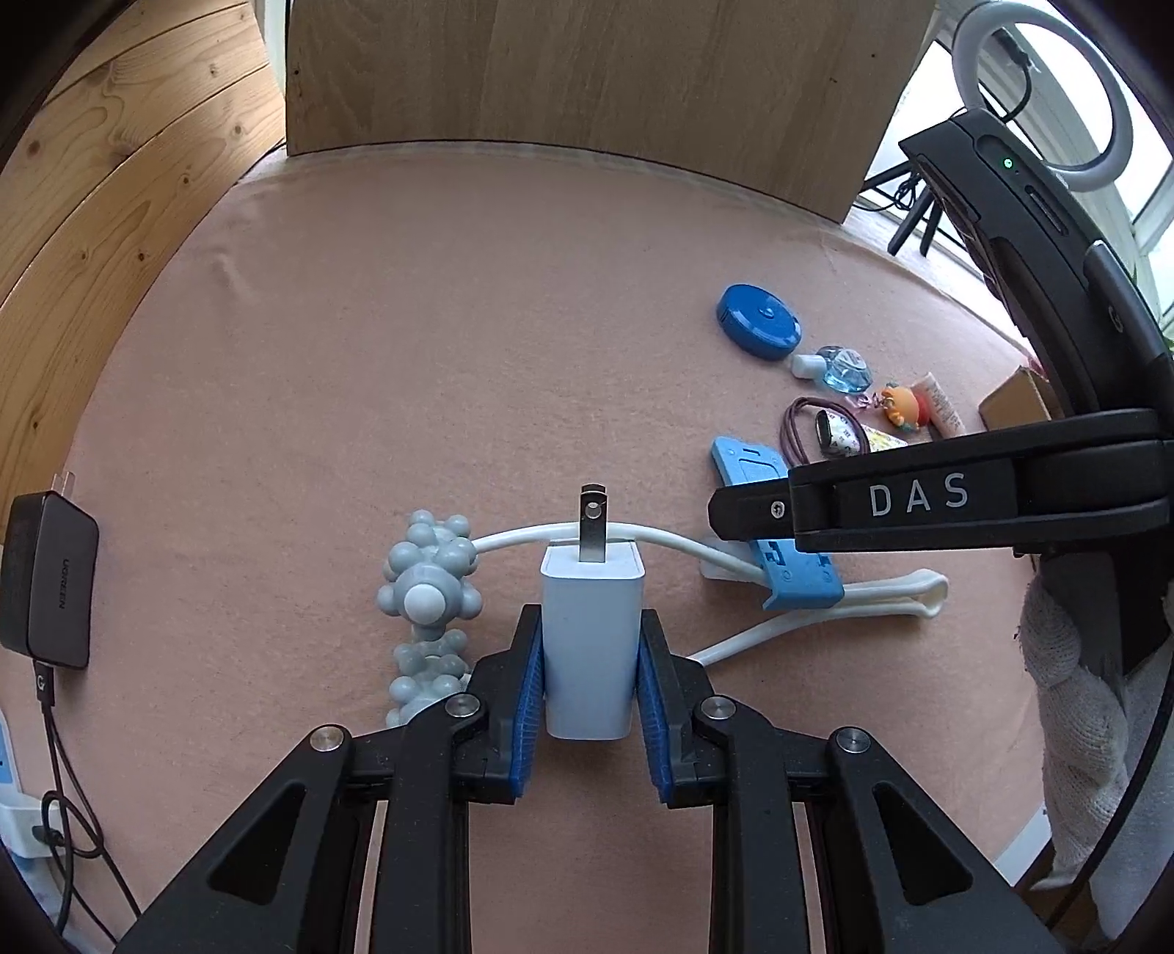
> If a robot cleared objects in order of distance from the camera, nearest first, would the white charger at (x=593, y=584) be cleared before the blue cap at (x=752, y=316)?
Yes.
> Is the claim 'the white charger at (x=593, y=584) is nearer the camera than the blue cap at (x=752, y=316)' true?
Yes.
